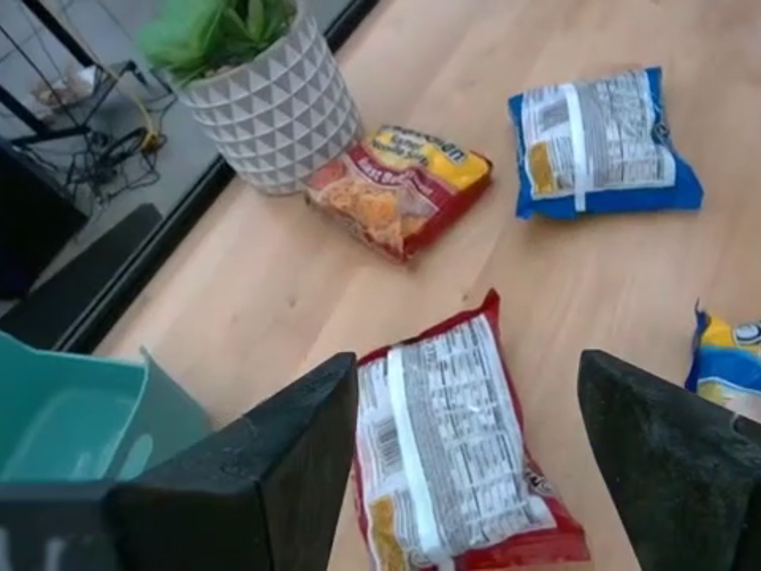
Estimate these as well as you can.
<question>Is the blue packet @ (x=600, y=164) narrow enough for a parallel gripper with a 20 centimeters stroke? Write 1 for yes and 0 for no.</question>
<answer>1</answer>
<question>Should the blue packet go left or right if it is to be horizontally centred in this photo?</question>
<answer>Left</answer>
